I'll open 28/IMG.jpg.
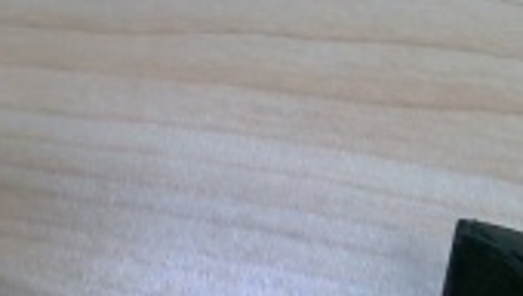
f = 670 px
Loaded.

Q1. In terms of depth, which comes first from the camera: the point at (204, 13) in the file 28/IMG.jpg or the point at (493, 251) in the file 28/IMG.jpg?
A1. the point at (493, 251) in the file 28/IMG.jpg

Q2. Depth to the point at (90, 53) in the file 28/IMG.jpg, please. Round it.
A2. about 13cm

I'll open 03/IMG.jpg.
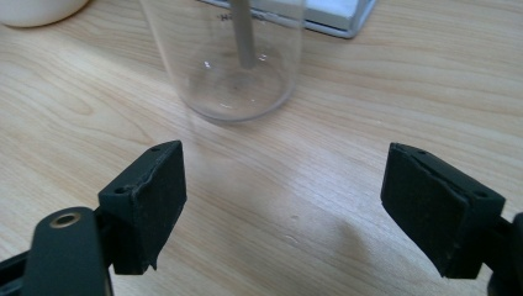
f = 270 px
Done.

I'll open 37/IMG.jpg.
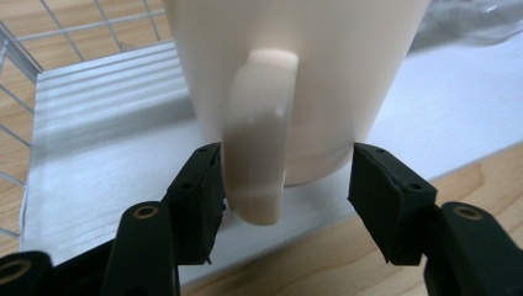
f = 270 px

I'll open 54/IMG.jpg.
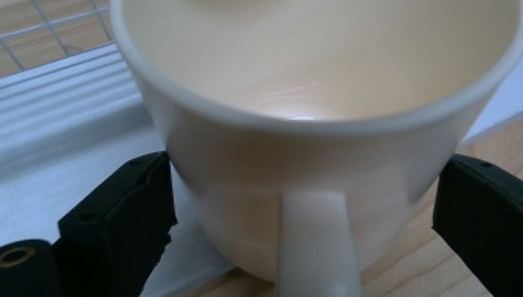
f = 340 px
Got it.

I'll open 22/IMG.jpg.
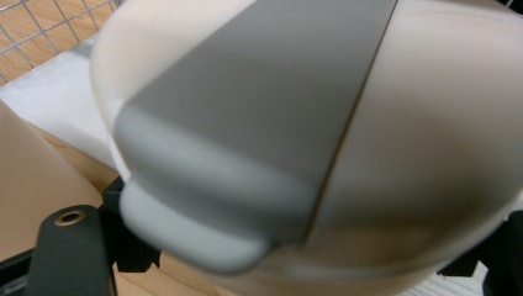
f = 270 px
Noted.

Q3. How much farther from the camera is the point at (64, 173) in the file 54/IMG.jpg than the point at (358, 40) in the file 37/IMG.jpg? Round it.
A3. 7cm

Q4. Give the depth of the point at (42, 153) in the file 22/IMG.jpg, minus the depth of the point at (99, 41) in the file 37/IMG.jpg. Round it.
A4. -9cm

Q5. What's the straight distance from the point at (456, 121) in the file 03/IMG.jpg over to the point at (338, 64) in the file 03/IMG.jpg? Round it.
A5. about 7cm

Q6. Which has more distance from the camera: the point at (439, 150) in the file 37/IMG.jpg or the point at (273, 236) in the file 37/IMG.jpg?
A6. the point at (439, 150) in the file 37/IMG.jpg

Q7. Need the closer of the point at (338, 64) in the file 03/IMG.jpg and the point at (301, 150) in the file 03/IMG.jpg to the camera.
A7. the point at (301, 150) in the file 03/IMG.jpg

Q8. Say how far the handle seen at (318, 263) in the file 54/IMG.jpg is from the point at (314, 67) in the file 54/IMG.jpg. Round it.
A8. about 11cm

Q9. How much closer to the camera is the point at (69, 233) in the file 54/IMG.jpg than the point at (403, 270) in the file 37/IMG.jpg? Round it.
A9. 5cm

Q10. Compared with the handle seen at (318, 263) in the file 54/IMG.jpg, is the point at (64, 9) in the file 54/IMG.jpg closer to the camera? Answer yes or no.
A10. no

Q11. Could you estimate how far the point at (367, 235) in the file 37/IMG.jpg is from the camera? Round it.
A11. about 13cm

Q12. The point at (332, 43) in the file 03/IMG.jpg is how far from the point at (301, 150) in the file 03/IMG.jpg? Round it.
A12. about 9cm

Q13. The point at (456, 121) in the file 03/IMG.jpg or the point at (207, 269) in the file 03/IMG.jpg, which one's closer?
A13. the point at (207, 269) in the file 03/IMG.jpg

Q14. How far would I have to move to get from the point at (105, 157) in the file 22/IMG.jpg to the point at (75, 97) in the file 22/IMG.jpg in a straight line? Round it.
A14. about 8cm

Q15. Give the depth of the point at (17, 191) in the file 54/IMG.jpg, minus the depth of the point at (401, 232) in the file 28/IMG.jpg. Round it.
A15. 3cm

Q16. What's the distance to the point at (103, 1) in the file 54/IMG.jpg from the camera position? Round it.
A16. about 25cm

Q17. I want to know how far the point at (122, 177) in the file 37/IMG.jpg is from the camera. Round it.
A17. about 13cm

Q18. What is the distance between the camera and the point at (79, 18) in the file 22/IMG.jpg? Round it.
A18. about 34cm

